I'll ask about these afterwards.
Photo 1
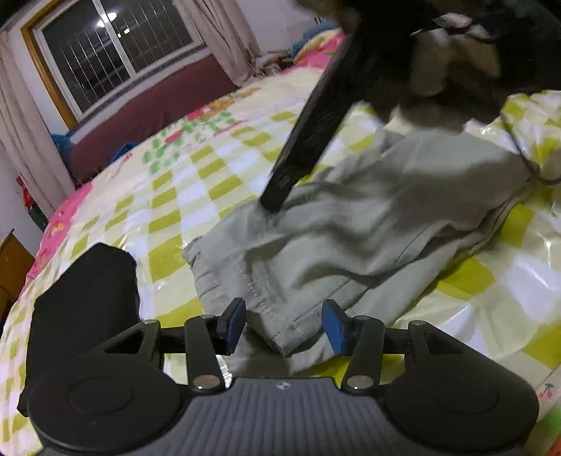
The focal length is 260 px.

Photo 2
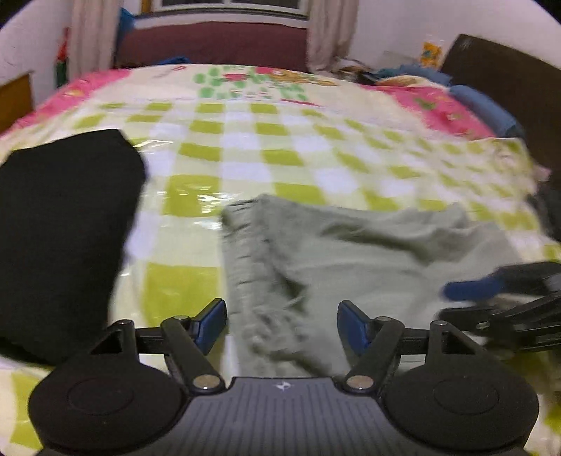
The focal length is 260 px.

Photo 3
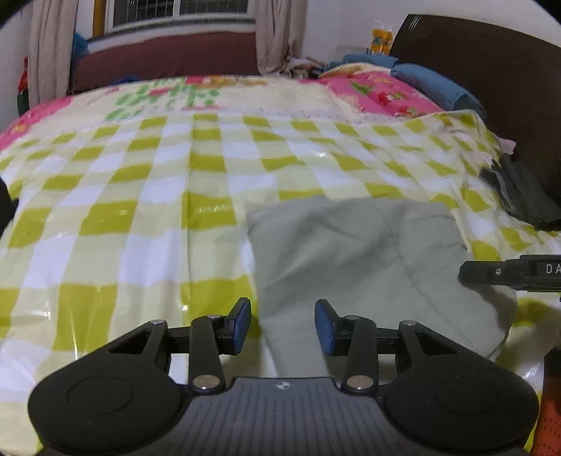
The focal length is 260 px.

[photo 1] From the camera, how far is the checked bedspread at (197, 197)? 40.3 cm
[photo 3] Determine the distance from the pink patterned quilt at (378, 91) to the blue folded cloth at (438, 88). 20.4 cm
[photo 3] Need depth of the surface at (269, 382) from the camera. 6.2 cm
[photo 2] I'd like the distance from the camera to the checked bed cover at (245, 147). 33.7 cm
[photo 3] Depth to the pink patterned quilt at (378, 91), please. 71.6 cm
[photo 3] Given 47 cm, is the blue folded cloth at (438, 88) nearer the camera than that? no
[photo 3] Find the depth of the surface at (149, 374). 5.8 cm
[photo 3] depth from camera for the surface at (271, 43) 160.7 cm
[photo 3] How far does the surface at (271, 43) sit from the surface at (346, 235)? 209.7 cm
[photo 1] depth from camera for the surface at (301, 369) 14.8 cm
